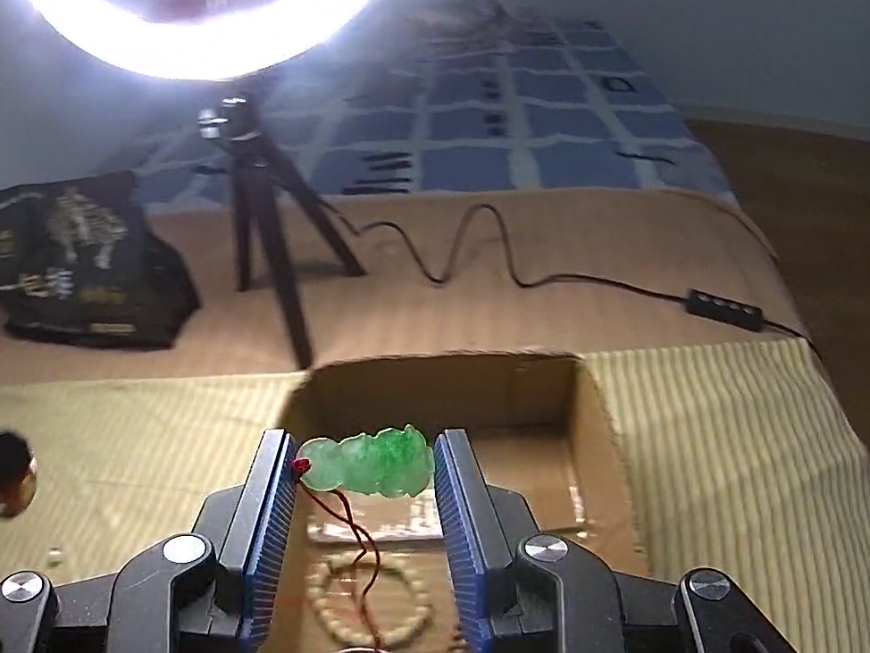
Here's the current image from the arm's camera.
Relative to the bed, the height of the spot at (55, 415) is 0 mm.
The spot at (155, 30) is 252 mm above the bed.
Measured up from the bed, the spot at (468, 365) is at 56 mm.
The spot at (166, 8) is 264 mm above the bed.
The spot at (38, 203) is 134 mm above the bed.
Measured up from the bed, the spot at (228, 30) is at 239 mm.
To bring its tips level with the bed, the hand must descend 174 mm.
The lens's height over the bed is 281 mm.
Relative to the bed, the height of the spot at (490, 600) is 200 mm.
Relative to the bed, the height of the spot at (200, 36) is 240 mm.
